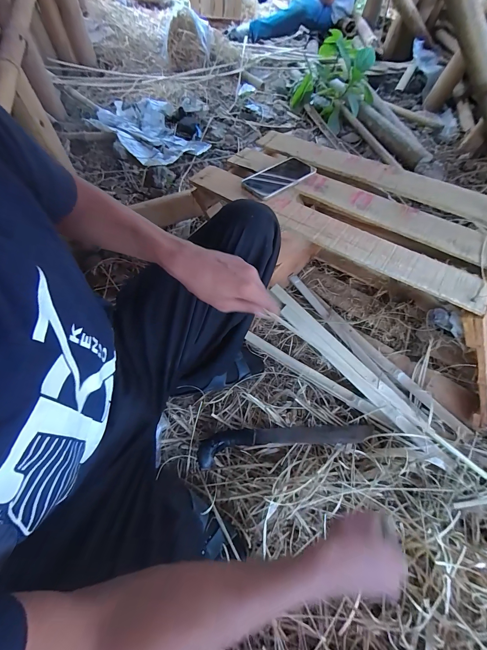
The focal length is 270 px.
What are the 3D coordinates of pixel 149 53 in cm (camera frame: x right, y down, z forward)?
(-49.0, -144.2, 135.6)

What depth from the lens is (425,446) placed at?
1.900ft

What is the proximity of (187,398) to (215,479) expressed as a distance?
0.19 m

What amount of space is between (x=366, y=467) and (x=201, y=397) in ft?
1.28

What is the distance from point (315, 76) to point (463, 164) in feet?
2.61

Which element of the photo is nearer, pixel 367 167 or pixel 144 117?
pixel 367 167

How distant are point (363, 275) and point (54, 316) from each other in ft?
2.55

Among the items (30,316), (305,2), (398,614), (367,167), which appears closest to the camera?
(30,316)

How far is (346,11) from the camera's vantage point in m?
1.52

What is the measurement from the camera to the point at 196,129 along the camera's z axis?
1170 millimetres

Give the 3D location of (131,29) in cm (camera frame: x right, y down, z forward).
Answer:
(-59.7, -160.3, 138.2)

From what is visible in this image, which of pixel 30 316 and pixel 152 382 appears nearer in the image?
pixel 30 316

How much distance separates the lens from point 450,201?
0.52 metres

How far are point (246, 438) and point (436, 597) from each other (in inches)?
15.32

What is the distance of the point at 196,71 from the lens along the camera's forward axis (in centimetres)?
133.7

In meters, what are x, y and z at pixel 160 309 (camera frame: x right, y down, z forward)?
(-0.140, -0.031, 0.470)

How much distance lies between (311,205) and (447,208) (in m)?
0.27

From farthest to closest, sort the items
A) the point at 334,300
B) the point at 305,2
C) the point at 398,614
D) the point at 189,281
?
1. the point at 305,2
2. the point at 334,300
3. the point at 398,614
4. the point at 189,281

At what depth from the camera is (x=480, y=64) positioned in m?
0.75

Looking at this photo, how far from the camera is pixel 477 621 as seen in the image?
0.42 meters

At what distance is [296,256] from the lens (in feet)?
2.58

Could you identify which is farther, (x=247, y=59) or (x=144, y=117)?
(x=247, y=59)

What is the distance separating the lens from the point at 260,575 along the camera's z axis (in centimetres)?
29.1
